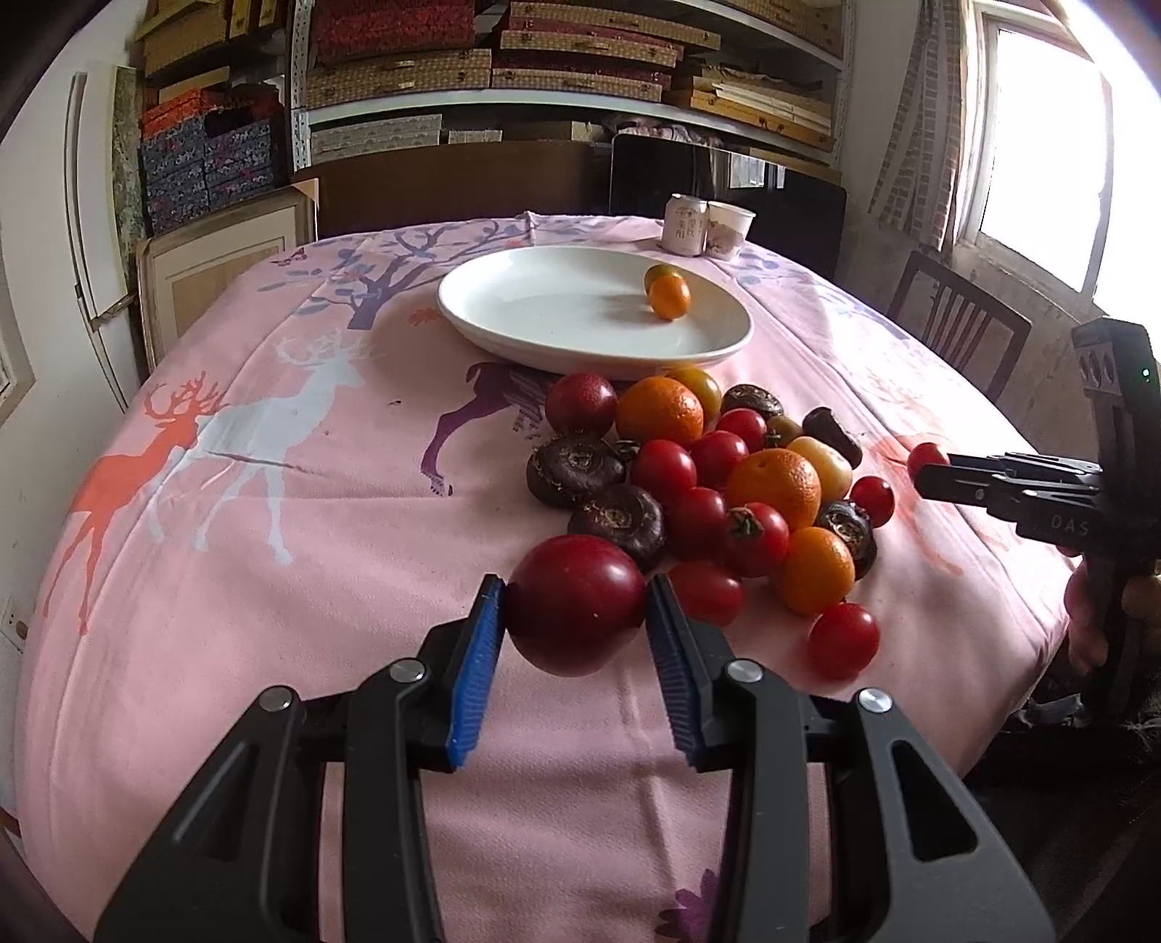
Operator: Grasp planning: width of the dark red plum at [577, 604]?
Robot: approx. 3.8 cm
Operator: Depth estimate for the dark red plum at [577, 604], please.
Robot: approx. 10.5 cm
